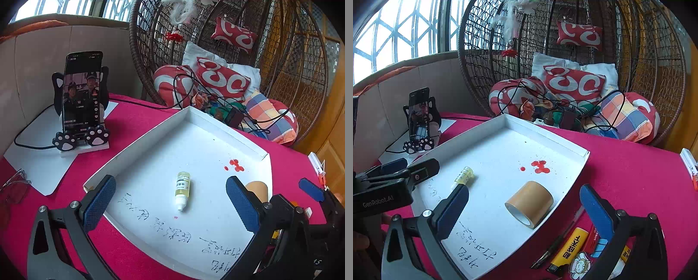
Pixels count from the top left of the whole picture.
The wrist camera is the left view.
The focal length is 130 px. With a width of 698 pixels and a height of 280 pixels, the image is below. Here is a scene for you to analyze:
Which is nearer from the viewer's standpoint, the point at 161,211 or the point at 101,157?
the point at 161,211

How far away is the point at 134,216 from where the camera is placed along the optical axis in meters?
0.148

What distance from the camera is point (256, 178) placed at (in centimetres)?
24.7

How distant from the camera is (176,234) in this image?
0.141 m

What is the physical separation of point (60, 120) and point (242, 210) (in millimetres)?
274

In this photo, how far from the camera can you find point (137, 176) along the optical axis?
0.634 feet

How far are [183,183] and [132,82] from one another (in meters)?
0.769

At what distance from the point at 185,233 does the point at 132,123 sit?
9.40 inches

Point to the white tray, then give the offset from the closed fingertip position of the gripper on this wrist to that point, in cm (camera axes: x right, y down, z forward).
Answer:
[151, 133], offset (-3.3, -4.8, 9.3)

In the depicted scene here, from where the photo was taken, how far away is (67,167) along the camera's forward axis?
0.163 m

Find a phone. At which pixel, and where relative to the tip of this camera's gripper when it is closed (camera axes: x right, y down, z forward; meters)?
(83, 90), offset (-0.146, -0.119, 0.045)

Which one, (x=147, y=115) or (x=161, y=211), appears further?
(x=147, y=115)

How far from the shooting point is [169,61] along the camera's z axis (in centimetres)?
61.8

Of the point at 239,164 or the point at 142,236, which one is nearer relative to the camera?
the point at 142,236

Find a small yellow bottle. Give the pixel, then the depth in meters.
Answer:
[182,189], 0.175 meters

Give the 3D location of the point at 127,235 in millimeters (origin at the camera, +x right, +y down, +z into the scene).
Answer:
(-47, 103, 113)

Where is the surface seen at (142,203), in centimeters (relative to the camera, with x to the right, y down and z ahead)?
(-3.9, 8.5, 16.5)

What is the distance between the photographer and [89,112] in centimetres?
18.7

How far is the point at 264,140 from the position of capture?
1.287 ft

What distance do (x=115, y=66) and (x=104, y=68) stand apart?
1.367 ft
